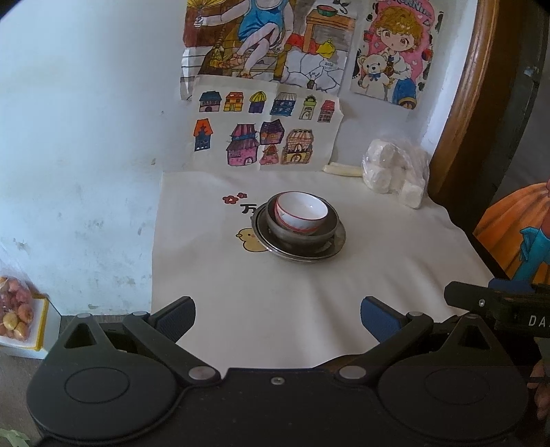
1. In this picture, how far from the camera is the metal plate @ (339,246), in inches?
17.2 inches.
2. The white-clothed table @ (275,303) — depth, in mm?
367 millimeters.
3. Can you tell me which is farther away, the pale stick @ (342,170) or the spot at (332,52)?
The pale stick @ (342,170).
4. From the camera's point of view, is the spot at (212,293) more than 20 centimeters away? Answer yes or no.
Yes.
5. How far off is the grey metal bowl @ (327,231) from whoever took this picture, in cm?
42.0 centimeters.
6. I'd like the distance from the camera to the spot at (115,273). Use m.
0.756 meters.
